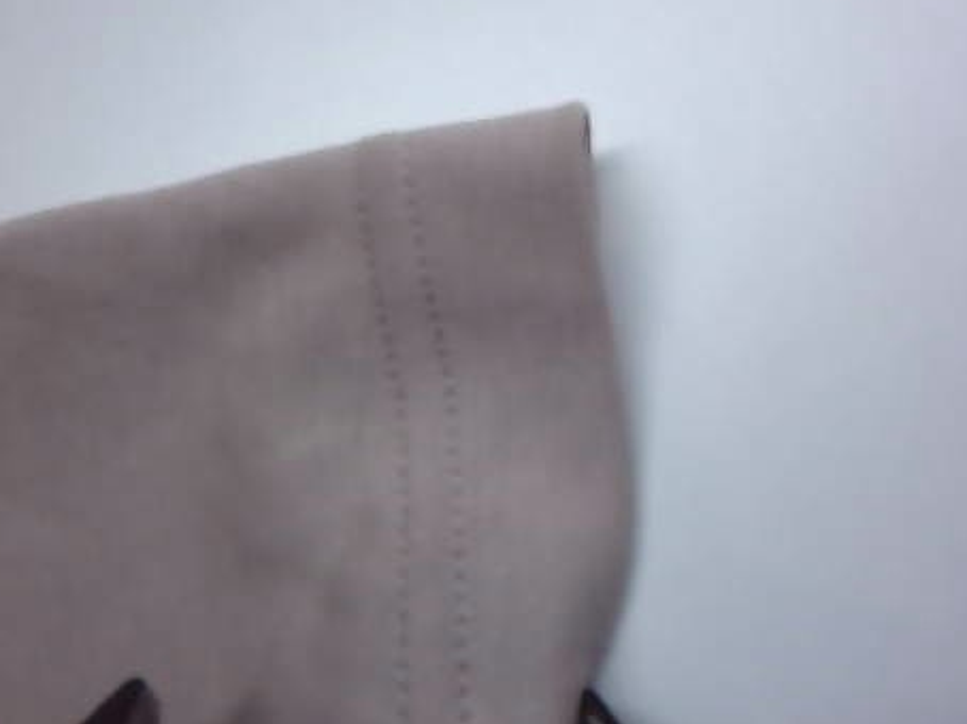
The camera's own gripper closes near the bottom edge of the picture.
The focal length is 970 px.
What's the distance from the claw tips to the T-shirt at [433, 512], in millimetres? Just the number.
21
